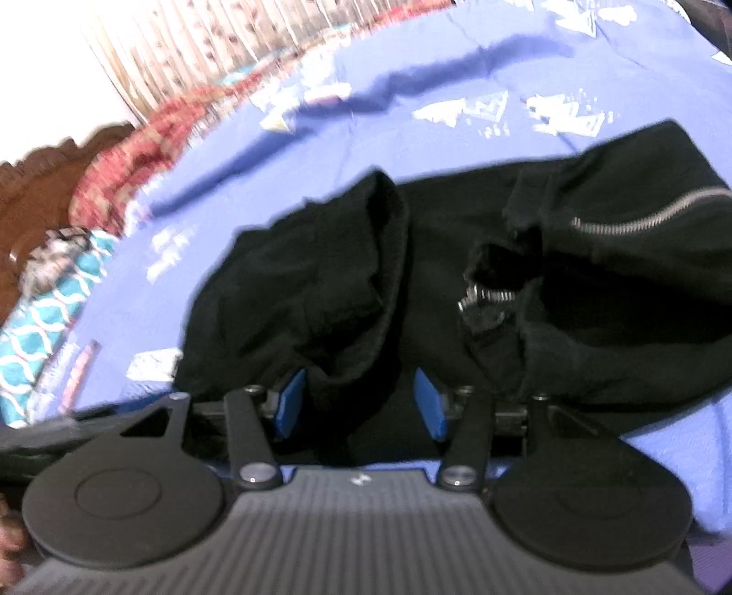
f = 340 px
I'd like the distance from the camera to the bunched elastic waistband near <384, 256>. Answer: Roughly 195 mm
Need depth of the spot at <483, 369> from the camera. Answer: Roughly 144 mm
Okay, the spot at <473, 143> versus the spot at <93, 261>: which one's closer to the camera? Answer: The spot at <473, 143>
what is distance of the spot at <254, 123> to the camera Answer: Roughly 595 mm
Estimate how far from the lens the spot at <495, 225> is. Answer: Roughly 195 mm
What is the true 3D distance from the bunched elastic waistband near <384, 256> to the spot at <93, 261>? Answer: Roughly 902 mm
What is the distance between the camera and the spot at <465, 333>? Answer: Roughly 152 mm
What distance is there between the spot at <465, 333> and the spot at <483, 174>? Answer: Roughly 135 mm
